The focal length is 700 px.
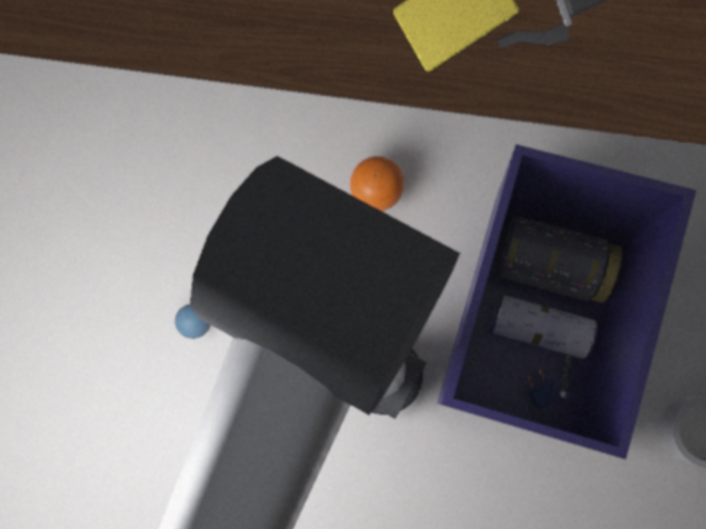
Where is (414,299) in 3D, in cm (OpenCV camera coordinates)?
(2.4, 1.4, 26.8)

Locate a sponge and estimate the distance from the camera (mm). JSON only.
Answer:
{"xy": [457, 9], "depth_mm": 744}

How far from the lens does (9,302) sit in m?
1.043

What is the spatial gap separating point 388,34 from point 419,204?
0.886 meters

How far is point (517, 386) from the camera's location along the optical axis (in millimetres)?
944

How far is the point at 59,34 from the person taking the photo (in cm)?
184.7

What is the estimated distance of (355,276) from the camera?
27.2 centimetres

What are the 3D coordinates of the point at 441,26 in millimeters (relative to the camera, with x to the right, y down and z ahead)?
(93, -247, 752)

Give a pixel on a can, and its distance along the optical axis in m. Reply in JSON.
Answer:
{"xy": [544, 327], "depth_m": 0.904}

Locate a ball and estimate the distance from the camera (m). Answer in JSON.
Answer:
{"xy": [190, 324], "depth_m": 0.959}

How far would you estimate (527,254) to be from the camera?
35.26 inches

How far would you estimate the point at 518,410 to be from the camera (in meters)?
0.938

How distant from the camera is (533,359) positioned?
949 mm

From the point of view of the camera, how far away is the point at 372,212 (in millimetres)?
295
